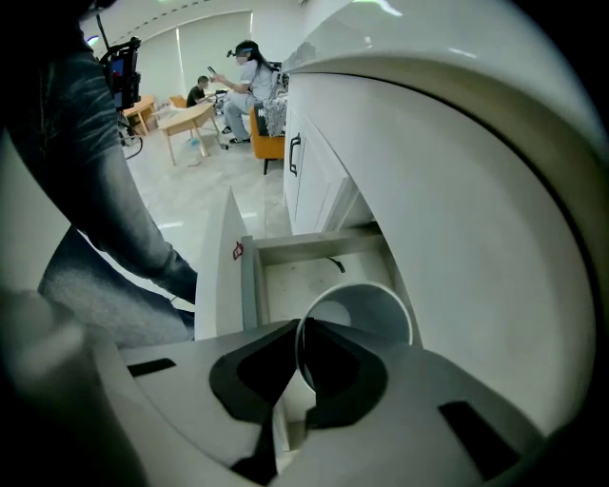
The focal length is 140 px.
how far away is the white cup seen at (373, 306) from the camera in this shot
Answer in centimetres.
Around 11.6 cm.

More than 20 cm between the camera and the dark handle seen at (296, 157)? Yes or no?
Yes.

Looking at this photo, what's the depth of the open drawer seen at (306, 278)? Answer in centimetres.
Around 21.7 cm.

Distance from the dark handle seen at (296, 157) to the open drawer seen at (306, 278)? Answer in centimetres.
Around 37.7 cm.

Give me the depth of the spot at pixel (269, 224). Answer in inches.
Around 34.6 in.

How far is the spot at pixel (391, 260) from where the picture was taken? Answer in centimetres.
Around 21.7 cm.

